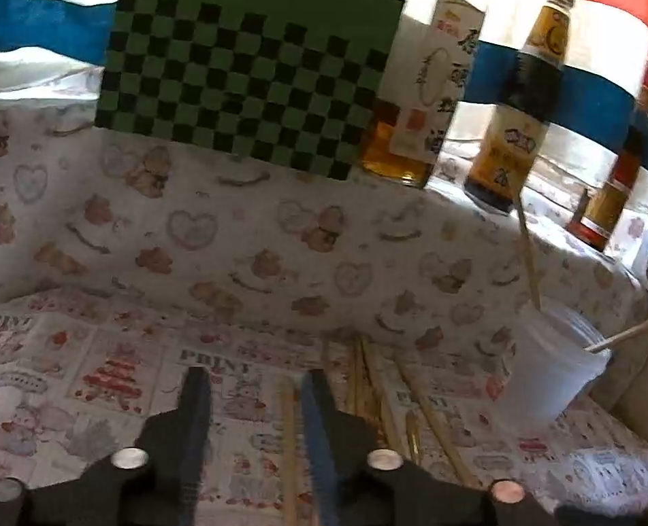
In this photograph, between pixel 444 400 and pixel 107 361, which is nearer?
pixel 107 361

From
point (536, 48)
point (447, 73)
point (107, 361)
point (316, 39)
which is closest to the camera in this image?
point (316, 39)

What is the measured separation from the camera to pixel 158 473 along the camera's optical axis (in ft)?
0.229

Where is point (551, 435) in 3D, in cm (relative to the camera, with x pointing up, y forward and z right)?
(-16.5, 34.6, 23.3)

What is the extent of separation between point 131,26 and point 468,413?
0.391 metres

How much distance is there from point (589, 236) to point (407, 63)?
12.98 inches

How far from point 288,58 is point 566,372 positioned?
12.14 inches

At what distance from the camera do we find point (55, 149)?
0.245 metres

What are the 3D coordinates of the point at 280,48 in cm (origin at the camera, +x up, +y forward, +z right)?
(13.0, 22.9, -2.2)

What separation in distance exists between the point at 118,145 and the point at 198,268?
11.0 centimetres

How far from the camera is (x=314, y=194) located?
0.301 meters

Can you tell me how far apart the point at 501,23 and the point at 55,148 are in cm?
39.7

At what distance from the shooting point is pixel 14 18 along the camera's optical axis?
0.211 meters

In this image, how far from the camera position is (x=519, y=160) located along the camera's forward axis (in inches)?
14.28

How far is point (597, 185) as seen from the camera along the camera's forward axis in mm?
354

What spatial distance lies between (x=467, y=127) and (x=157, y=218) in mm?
301

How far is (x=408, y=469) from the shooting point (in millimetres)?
78

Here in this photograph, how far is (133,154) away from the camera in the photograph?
0.847 ft

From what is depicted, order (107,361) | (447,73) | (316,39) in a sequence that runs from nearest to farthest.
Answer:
(316,39)
(107,361)
(447,73)

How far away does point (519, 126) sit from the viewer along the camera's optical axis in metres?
0.351

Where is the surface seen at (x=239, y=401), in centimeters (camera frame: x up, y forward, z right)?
(-9.4, 26.6, -5.5)

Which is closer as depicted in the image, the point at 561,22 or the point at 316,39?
the point at 316,39

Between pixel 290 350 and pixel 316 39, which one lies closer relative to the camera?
pixel 316 39
